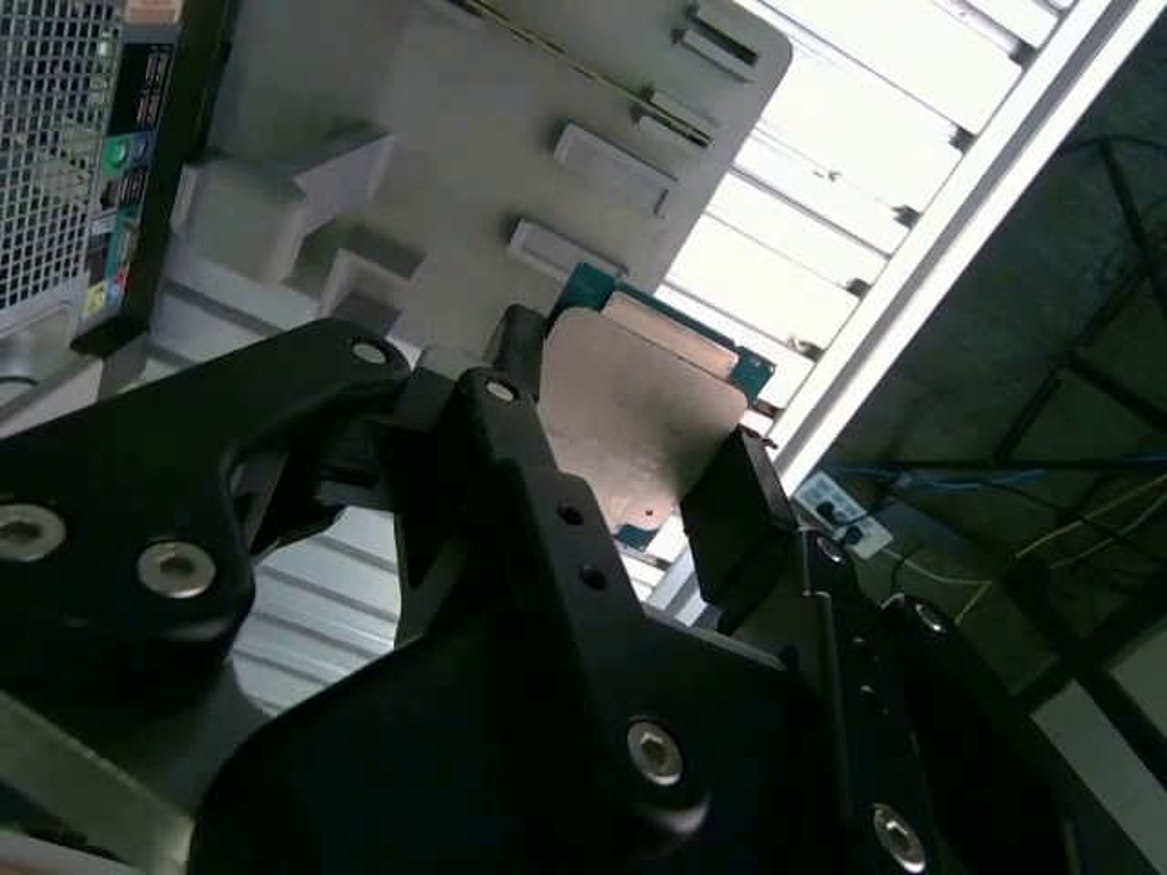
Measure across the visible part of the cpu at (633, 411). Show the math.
True size ≈ 4.1 cm
Opposite edges: (544, 354), (707, 460)
Apparent size = √((707 - 544)² + (460 - 354)²) = 194 px
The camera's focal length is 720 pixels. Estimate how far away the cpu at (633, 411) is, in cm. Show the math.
Distance from the camera = focal length · true size / apparent size = 720 · 4.1 / 194 = 15.2 cm
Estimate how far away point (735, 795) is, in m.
0.069
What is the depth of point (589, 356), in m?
0.139
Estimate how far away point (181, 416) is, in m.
0.076
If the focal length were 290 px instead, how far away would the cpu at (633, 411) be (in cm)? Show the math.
Distance from the camera = focal length · true size / apparent size = 290 · 4.1 / 194 = 6.1 cm
